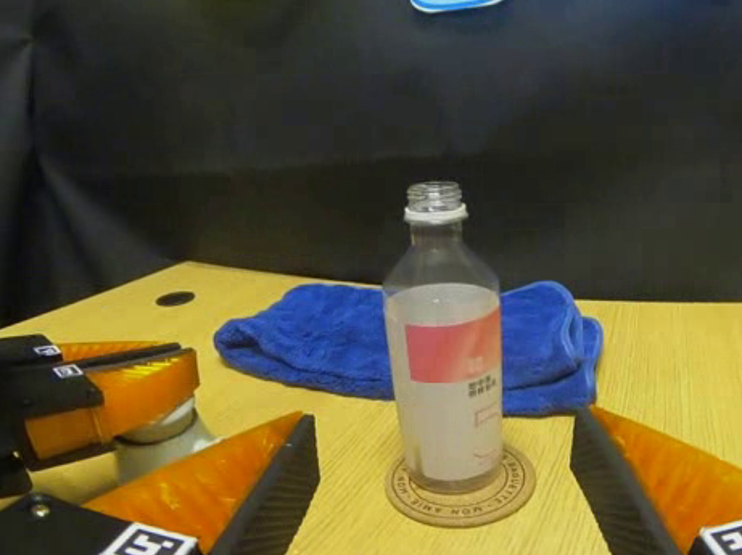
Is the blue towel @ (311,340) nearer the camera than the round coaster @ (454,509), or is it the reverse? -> The round coaster is nearer.
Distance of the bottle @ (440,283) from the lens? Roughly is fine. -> Maybe 24 centimetres.
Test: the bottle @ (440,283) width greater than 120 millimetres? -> No
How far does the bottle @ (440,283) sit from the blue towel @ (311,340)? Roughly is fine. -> I'd say 27 centimetres.
